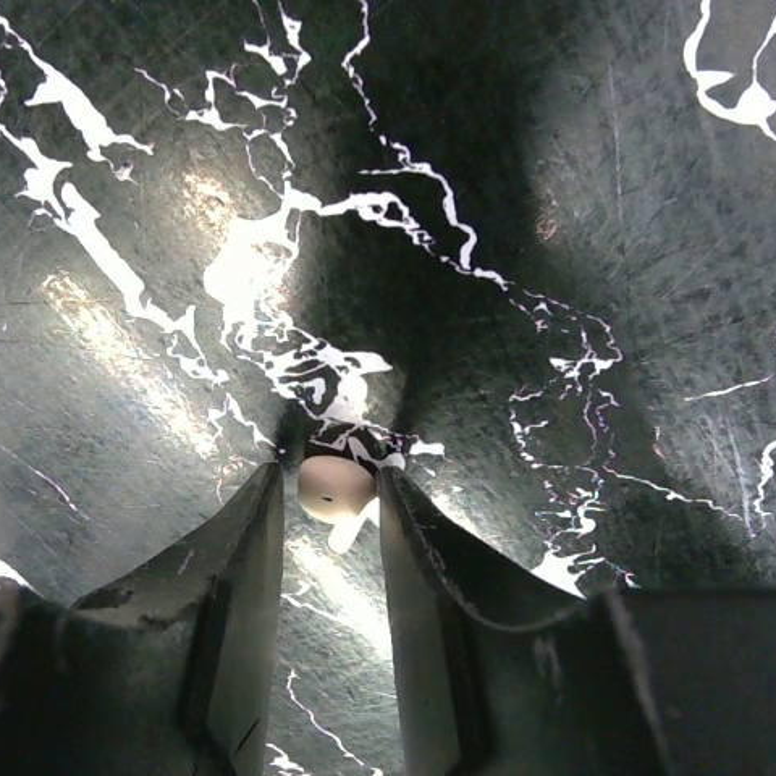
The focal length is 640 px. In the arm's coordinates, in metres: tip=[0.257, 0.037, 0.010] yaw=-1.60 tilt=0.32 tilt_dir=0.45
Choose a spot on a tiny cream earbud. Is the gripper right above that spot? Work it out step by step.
Tiny cream earbud: at (332, 485)
Where the gripper would land: (326, 477)
Error right in the image: about 0.002 m
Error up in the image: about -0.002 m
Image right, in the arm's axes = (cos(yaw), sin(yaw)) = (cos(-1.60), sin(-1.60)) = (-0.029, -1.000)
Image up, in the arm's axes = (-sin(yaw), cos(yaw)) = (1.000, -0.029)
Move = error right * image right + error up * image up = 0.002 * (-0.029, -1.000) + (-0.002) * (1.000, -0.029) = (-0.002, -0.002) m
Target = tip + move = (0.257, 0.037) + (-0.002, -0.002) = (0.255, 0.035) m
Distance to move = sqrt((-0.002)^2 + (-0.002)^2) = 0.003 m
Lined up (within 0.02 m)? 0.003 < 0.02, so yes
